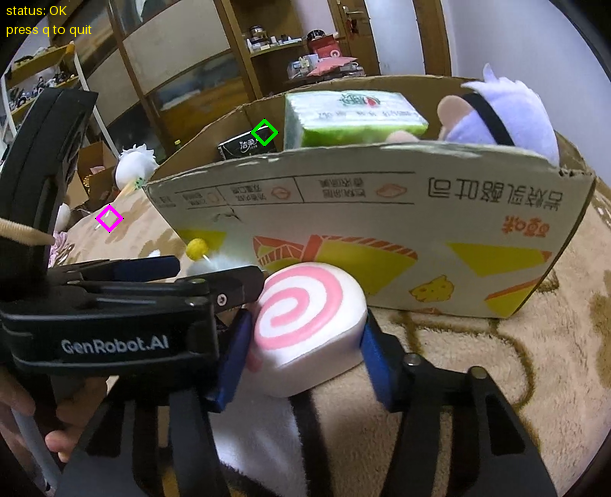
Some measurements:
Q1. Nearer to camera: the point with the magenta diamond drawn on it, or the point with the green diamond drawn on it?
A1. The point with the green diamond drawn on it.

